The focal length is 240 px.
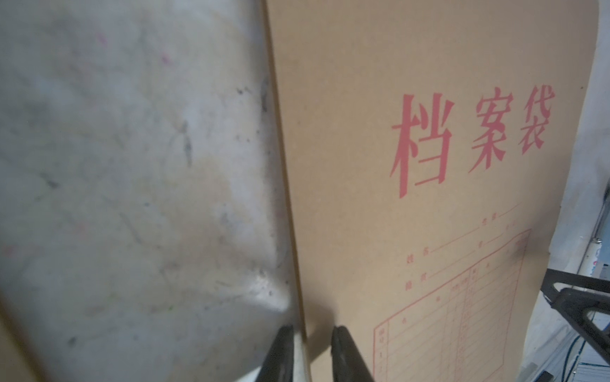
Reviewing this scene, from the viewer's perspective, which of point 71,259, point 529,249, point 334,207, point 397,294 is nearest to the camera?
point 71,259

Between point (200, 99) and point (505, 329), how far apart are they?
0.283 m

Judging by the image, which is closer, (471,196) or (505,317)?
(471,196)

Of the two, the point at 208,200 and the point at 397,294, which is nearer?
the point at 208,200

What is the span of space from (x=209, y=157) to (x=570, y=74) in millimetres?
226

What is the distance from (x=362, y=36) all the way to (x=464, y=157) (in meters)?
0.079

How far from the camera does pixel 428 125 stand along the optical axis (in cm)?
10.1

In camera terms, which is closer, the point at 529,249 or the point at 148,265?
the point at 148,265

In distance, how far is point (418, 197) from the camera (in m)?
0.108

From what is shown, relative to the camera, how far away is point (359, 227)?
0.316ft

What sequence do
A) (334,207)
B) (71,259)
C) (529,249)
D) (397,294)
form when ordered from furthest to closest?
1. (529,249)
2. (397,294)
3. (334,207)
4. (71,259)

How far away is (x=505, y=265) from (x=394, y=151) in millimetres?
154

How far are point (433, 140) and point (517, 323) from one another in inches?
8.87

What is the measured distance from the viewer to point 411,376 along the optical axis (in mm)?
146

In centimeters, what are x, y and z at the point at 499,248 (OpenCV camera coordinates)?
(13.5, 3.7, 16.1)

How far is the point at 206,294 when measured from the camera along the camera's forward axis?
0.075m

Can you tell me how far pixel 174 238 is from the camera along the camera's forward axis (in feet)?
0.218

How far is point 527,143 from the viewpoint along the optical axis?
0.147 meters

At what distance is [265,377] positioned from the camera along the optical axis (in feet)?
0.212

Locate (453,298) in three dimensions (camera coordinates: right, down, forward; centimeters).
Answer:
(9.4, 6.4, 14.6)

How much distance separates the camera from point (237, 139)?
0.069 meters

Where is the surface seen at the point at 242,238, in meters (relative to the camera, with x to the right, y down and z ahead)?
(-0.020, 0.015, 0.076)

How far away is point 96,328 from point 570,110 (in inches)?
10.91
